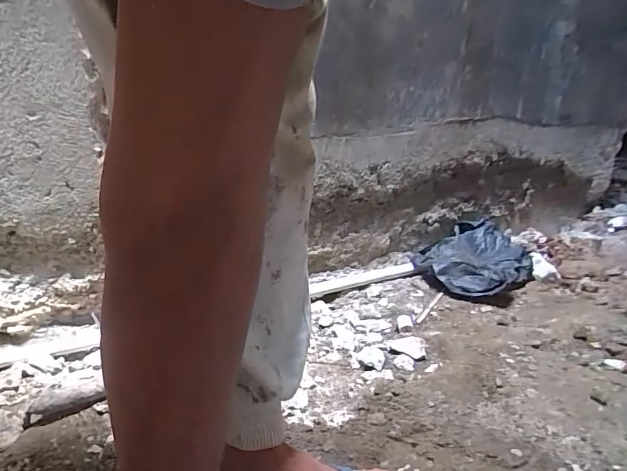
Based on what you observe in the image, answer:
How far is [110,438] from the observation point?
524mm

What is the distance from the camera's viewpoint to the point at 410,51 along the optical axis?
1.04 m

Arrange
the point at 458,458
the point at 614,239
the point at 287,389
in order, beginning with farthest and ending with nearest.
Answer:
the point at 614,239 > the point at 458,458 > the point at 287,389

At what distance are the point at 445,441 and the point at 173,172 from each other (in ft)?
1.61

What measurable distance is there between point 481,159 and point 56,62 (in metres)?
0.99

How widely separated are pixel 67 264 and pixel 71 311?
0.299 feet

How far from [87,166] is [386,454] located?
2.118 feet

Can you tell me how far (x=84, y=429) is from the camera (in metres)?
0.54

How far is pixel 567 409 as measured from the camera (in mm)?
642

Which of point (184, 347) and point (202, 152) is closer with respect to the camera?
point (202, 152)

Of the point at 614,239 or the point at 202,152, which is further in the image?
the point at 614,239

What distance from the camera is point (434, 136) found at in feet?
3.76

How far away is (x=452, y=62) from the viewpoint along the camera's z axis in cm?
114.8

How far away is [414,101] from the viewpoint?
43.21 inches

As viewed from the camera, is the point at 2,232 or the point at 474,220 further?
the point at 474,220

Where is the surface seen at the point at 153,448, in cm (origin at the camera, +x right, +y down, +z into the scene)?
(-8.9, 11.8, 22.3)

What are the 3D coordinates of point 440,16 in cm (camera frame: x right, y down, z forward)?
(26.5, -46.8, 108.5)

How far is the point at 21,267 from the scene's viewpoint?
0.72 meters

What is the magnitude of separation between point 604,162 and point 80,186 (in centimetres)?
170.3

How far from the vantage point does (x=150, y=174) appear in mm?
203

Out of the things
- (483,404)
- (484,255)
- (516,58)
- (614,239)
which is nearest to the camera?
(483,404)

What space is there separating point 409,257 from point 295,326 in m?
0.79

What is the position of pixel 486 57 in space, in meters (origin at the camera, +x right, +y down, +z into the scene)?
(0.405, -0.417, 1.198)
